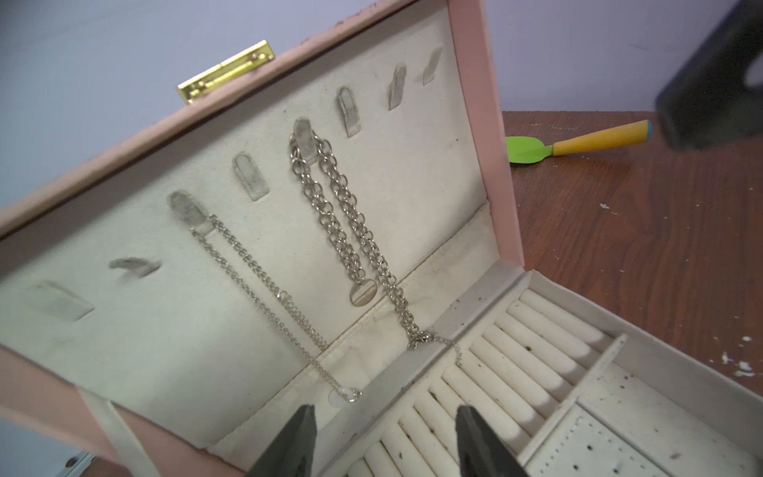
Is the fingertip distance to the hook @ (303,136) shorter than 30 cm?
yes

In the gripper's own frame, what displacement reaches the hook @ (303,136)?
4.1 cm left, 7.6 cm up, 8.7 cm forward

